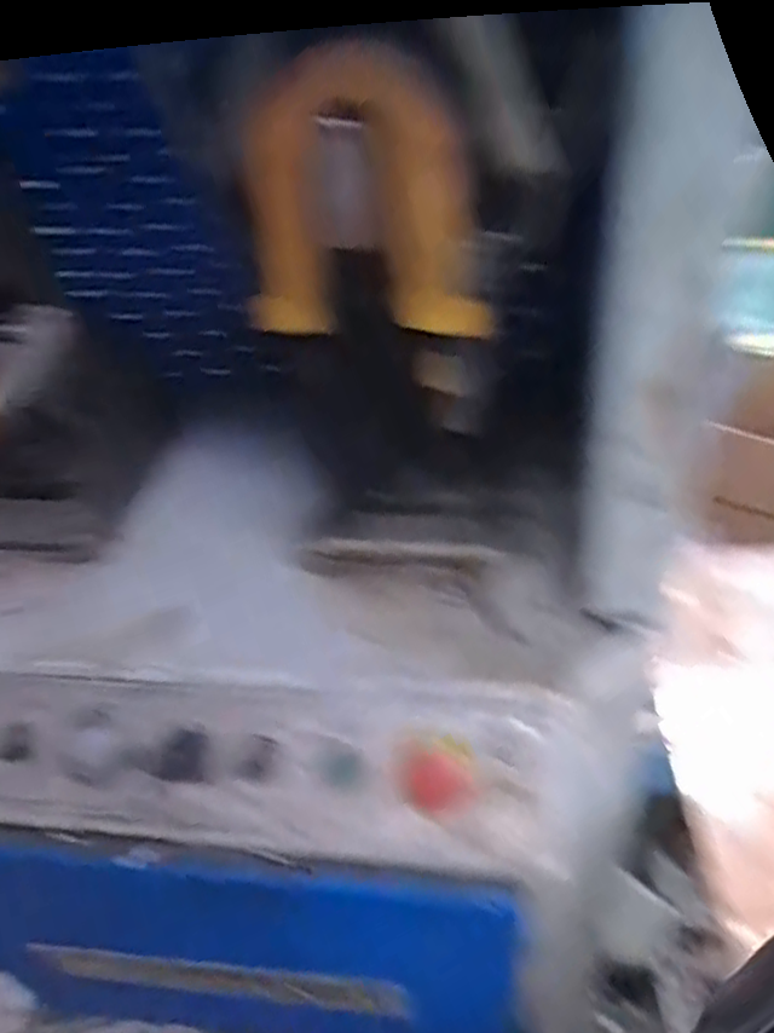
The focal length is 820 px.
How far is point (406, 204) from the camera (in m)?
0.502
